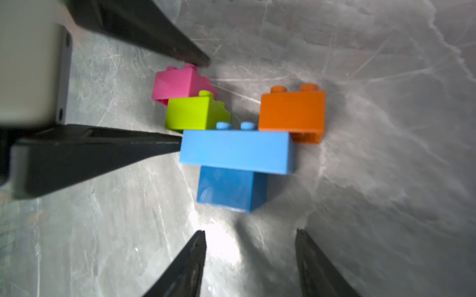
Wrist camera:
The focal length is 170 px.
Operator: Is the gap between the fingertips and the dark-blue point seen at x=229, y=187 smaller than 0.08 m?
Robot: yes
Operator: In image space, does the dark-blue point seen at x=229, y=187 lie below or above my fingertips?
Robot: above
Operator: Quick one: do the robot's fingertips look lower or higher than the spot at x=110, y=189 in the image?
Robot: lower
